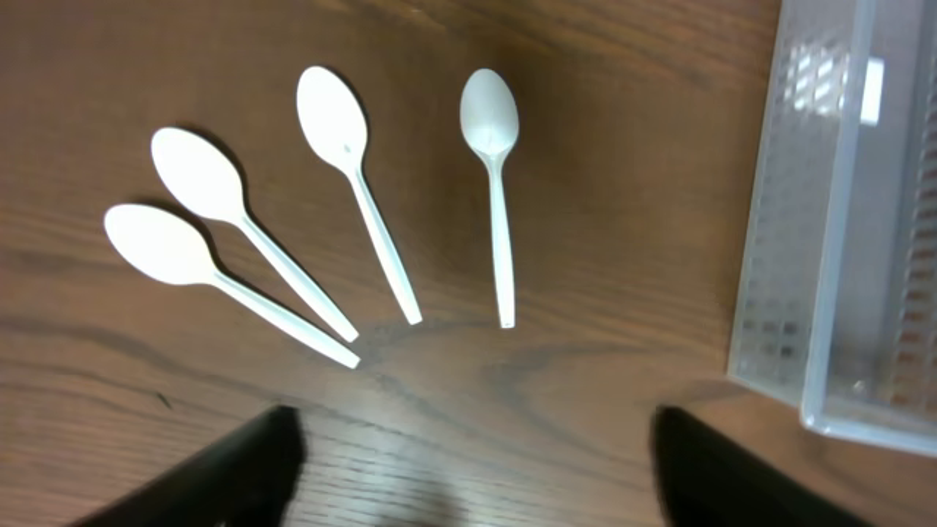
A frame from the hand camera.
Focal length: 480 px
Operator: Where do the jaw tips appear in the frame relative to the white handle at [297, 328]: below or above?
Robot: below
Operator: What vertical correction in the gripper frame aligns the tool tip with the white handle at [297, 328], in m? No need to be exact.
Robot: down by 0.09
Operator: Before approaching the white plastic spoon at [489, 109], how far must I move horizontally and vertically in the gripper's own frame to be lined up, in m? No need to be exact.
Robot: right by 0.01 and up by 0.03
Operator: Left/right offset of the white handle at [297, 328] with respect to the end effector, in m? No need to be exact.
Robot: left by 0.11
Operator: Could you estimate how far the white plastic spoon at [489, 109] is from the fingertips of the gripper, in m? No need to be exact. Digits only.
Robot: 0.25
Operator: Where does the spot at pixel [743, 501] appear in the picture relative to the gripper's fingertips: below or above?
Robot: below
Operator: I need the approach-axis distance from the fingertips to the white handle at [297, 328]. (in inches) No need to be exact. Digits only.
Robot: 7
